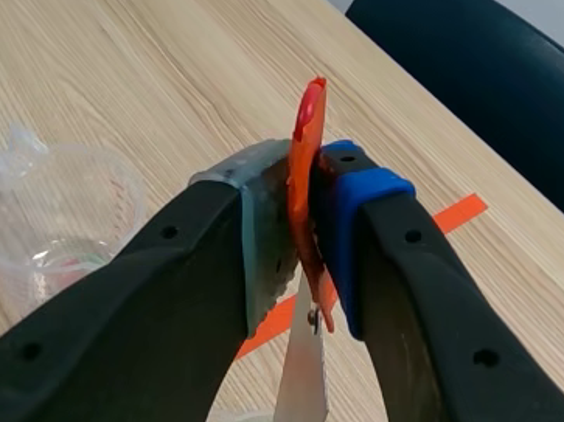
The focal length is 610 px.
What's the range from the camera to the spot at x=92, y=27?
23.6 inches.

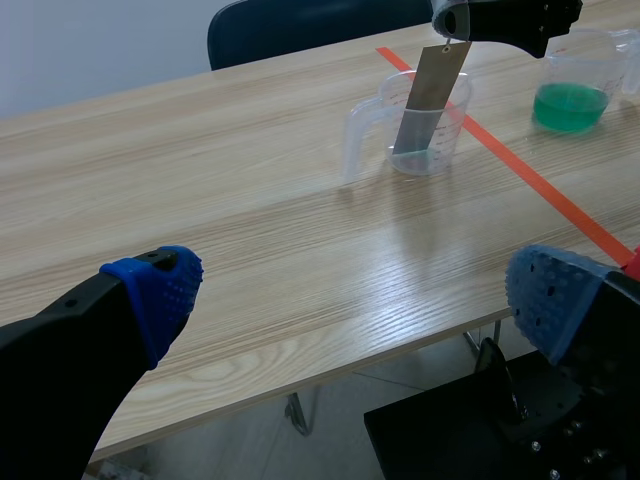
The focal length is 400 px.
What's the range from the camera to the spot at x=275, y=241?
15.2 inches.

